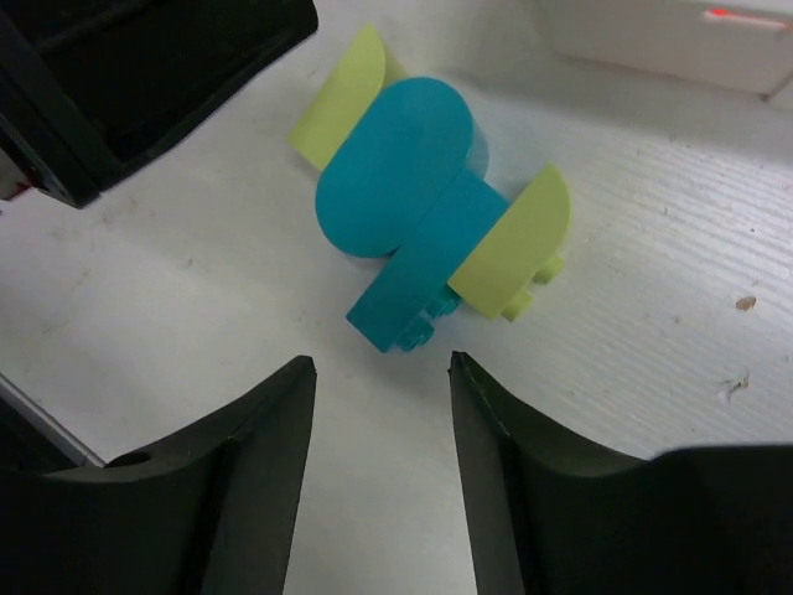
tcp to the pale yellow-green lego at (367,67) along the approach axis, how far
In m, please. A rough figure will do. Answer in a sentence.
Along the gripper's pointing direction, the pale yellow-green lego at (367,67) lies ahead of the fingertips by 0.08 m.
Would the gripper still be short of the cyan-blue lego at (403,192) after advancing 0.08 m in the direction it points? True or false?
false
